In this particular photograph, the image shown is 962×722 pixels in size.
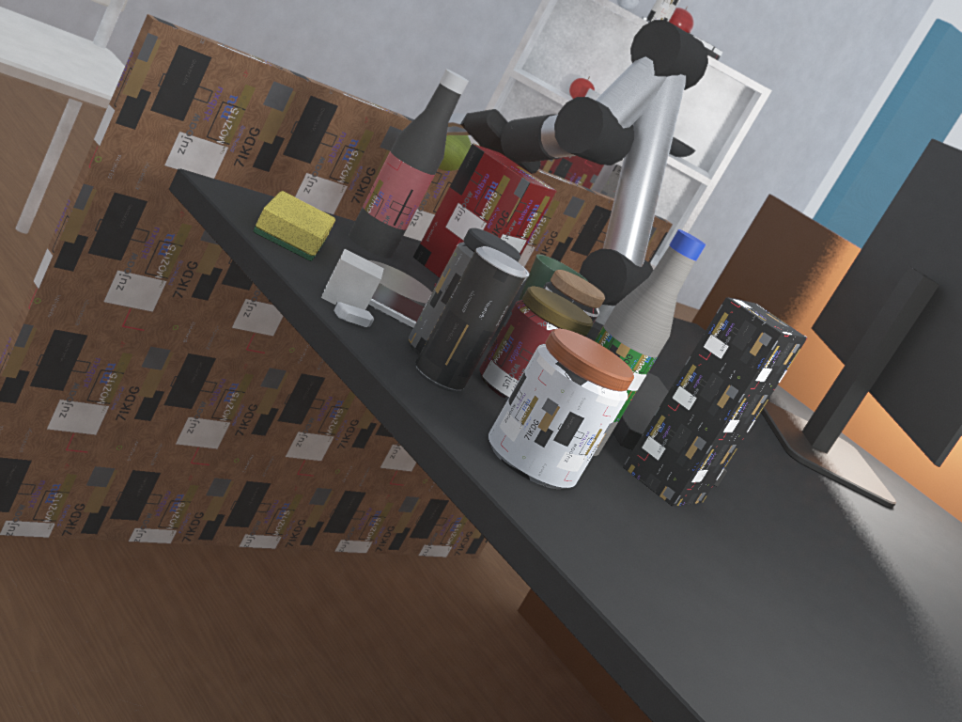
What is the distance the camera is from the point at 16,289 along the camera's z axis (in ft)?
8.177

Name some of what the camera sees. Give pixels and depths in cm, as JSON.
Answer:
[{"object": "box", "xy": [714, 401], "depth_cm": 116.8}, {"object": "can", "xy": [470, 319], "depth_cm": 113.6}]

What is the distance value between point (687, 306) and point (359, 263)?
16.923 feet

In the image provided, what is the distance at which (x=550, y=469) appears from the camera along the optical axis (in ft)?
3.456

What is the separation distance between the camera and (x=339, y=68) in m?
4.494

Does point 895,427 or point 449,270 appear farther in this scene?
point 895,427

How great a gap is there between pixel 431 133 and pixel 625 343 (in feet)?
1.383

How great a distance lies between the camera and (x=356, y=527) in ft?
7.139

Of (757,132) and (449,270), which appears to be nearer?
(449,270)

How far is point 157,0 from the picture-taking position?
13.137ft

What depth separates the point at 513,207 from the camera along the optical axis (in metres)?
1.473

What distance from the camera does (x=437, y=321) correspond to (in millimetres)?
1163

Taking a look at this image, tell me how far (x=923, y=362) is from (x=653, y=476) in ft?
1.772

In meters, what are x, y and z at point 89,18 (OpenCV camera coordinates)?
(-1.248, -1.092, 3.918)

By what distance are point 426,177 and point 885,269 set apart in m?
0.735

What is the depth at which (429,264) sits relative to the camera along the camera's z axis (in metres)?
1.542

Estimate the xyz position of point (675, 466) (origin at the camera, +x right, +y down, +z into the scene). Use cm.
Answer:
(18.8, 10.2, 118.7)

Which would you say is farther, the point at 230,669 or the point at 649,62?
the point at 230,669
